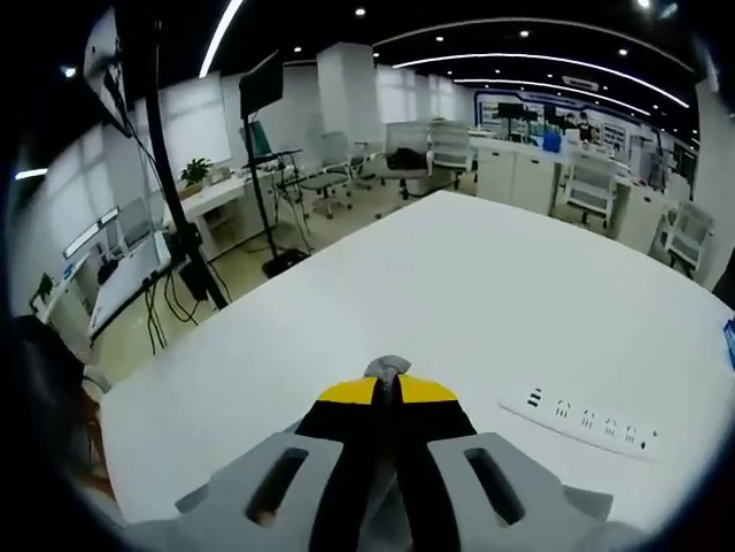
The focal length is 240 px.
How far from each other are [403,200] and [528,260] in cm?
277.7

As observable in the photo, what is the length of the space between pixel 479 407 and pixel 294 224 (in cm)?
289.2

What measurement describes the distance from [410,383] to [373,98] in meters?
4.68

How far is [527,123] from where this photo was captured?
3600mm

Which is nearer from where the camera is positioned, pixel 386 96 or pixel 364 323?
pixel 364 323

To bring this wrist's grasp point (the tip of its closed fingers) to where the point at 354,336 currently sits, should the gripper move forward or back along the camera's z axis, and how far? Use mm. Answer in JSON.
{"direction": "forward", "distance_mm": 206}

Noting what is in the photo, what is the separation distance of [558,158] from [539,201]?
20.96 inches

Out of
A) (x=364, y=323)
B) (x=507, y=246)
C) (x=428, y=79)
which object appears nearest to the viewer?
(x=364, y=323)

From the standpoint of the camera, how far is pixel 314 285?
441 mm

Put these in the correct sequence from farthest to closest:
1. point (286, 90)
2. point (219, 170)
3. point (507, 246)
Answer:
point (286, 90)
point (219, 170)
point (507, 246)

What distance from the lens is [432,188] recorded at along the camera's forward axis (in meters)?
3.07

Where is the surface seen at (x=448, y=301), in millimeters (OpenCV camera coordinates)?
(108, 51, 371)

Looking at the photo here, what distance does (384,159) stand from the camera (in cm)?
252.9

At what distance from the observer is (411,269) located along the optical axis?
453mm

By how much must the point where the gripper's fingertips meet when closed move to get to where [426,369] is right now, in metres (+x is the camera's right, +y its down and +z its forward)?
(0.046, 0.067, 0.149)

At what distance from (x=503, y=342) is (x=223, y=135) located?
14.797 ft

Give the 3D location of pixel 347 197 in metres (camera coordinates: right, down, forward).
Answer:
(-0.474, -1.064, 3.437)

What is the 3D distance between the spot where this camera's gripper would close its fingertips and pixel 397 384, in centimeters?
1.8

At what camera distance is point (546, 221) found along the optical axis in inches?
22.89

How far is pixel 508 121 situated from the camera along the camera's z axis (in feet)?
12.59

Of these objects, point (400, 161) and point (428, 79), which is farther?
point (428, 79)

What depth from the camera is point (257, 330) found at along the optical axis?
353 millimetres

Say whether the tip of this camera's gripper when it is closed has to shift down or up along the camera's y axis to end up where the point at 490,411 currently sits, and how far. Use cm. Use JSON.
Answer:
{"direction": "down", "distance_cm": 10.2}

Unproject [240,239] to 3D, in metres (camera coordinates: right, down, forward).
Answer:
(-1.628, -0.350, 2.494)

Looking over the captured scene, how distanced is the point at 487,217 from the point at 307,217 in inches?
104.78

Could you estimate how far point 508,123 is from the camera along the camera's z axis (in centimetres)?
386.9

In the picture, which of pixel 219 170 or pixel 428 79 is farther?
pixel 428 79
